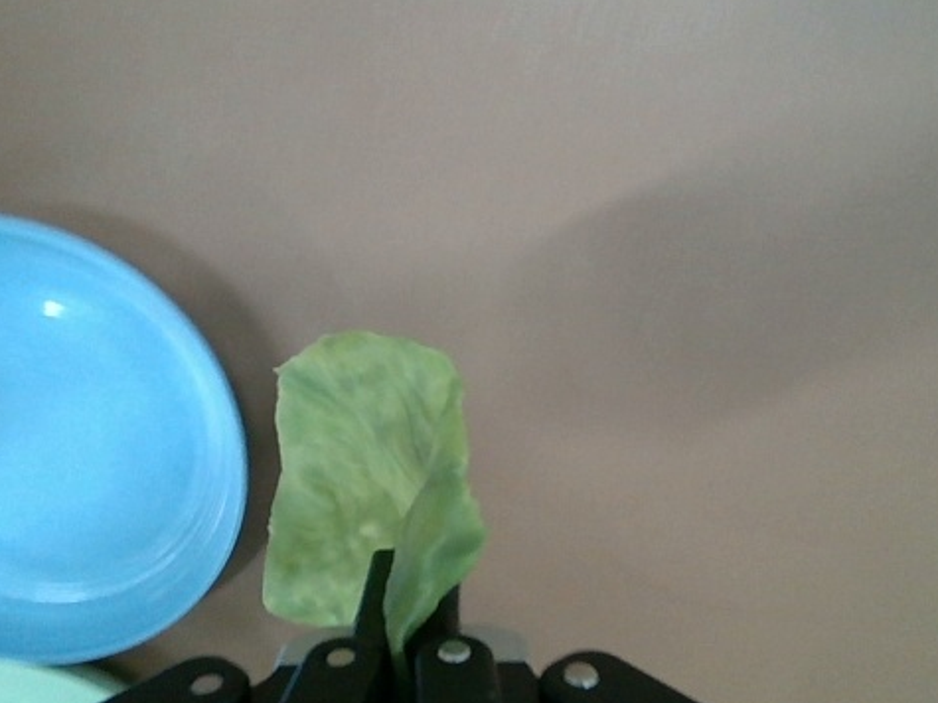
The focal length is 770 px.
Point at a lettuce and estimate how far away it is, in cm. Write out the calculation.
Position in the image: (372, 429)
Opposite edges: (278, 484), (475, 499)
Apparent size = sqrt((475 - 278)^2 + (499 - 484)^2) = 198 px
Real size ≈ 3.9 cm
Distance = focal length * real size / apparent size = 770 * 3.9 / 198 = 15.2 cm
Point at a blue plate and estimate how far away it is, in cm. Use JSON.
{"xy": [38, 449], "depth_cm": 32.3}
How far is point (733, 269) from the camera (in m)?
0.311
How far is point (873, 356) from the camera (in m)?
0.322
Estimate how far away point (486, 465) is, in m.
0.336
